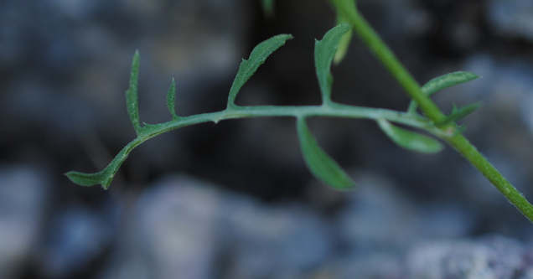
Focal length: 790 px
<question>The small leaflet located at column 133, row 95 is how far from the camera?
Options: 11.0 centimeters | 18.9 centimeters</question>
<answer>11.0 centimeters</answer>
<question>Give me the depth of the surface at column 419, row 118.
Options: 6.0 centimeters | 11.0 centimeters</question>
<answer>11.0 centimeters</answer>
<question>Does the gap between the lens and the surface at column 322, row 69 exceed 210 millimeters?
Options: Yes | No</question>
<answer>No</answer>
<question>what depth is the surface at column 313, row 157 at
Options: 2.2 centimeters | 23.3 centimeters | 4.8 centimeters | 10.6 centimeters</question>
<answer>10.6 centimeters</answer>
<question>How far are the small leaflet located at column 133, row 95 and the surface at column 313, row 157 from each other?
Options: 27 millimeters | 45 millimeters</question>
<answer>27 millimeters</answer>
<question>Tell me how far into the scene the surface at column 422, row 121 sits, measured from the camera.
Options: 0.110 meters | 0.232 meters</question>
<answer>0.110 meters</answer>
